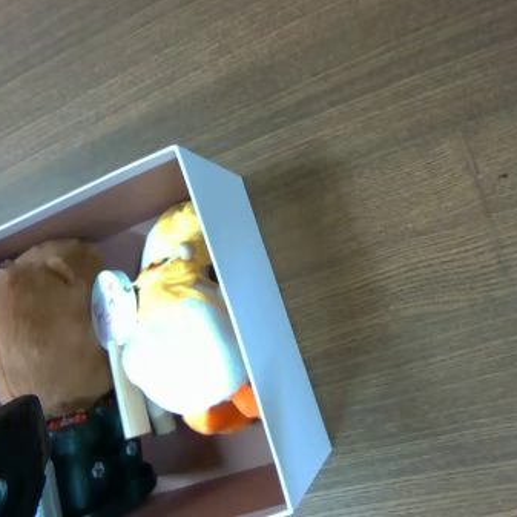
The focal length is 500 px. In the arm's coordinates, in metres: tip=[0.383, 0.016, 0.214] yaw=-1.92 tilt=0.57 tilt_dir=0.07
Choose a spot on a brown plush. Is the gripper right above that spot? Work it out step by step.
Brown plush: pixel (45, 356)
Spot straight below the gripper: (390, 325)
Error right in the picture ≈ -0.189 m
Error up in the picture ≈ -0.018 m
Picture right, in the arm's axes = (cos(yaw), sin(yaw)) = (cos(-1.92), sin(-1.92)) = (-0.342, -0.940)
Picture up, in the arm's axes = (-sin(yaw), cos(yaw)) = (0.940, -0.342)
Move = error right × picture right + error up × picture up = -0.189 × (-0.342, -0.940) + (-0.018) × (0.940, -0.342) = (0.048, 0.184) m
Target = tip + move = (0.383, 0.016) + (0.048, 0.184) = (0.431, 0.200) m
Length of the move = √(0.048² + 0.184²) = 0.190 m
Lined up (within 0.02 m)? 0.190 ≥ 0.02, so no
